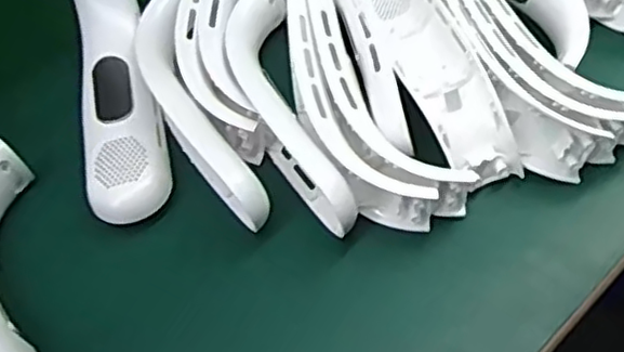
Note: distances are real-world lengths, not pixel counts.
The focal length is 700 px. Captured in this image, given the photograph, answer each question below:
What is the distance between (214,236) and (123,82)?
13.4cm

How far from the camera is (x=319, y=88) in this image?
434mm

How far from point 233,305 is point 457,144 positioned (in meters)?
0.167

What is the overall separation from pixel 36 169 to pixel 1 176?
0.032 metres

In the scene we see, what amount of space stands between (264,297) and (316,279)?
0.032 metres

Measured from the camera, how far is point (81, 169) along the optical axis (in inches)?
18.25

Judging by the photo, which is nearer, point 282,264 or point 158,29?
point 282,264

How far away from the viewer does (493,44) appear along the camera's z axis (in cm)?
43.4

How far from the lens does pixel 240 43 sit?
1.563 feet

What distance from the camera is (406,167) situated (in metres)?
0.406

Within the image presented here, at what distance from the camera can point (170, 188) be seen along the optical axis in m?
0.448

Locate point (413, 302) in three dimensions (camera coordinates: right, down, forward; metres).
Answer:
(0.061, 0.076, 0.411)

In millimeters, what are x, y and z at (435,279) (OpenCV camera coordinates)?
(74, 63, 415)

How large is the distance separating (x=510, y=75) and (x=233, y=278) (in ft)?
0.688

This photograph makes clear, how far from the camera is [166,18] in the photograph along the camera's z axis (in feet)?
1.588

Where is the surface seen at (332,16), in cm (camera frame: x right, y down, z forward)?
(1.4, -10.5, 46.7)

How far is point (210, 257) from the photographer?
1.411ft

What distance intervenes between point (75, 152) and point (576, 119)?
32.1 centimetres

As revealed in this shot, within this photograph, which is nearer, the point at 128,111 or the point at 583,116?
the point at 583,116

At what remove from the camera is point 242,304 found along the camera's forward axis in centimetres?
41.7
